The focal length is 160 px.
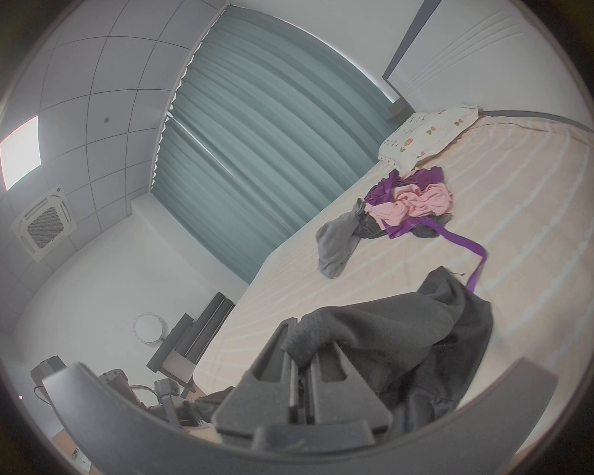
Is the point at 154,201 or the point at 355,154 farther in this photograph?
the point at 154,201

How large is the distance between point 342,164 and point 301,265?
3.736 feet

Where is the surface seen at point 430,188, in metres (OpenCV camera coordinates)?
(0.356, -0.131, 0.338)

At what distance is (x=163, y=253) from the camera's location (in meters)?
2.461

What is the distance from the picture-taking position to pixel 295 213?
186.9 cm

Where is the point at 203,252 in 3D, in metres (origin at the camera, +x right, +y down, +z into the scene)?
(-1.717, 0.268, 2.686)

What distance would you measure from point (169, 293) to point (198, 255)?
0.850 meters

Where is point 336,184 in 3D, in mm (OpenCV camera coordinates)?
(407, -548, 1562)

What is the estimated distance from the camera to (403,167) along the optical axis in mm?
560

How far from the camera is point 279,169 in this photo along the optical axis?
5.375 ft

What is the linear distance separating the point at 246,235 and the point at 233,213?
37.7cm

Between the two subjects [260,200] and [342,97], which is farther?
[260,200]

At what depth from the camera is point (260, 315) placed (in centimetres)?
75.0

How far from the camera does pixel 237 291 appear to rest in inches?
108.87

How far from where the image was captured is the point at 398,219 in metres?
0.391

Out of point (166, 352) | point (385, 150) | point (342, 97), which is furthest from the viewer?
point (166, 352)

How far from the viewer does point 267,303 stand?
0.792 m

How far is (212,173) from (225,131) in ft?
1.902

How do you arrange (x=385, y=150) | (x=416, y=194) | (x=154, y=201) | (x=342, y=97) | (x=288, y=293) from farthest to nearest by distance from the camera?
(x=154, y=201)
(x=342, y=97)
(x=385, y=150)
(x=288, y=293)
(x=416, y=194)

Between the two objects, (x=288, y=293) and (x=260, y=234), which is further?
(x=260, y=234)

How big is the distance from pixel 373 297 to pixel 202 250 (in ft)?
9.981

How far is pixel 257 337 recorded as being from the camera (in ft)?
1.962

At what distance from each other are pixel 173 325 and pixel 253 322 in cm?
240.7
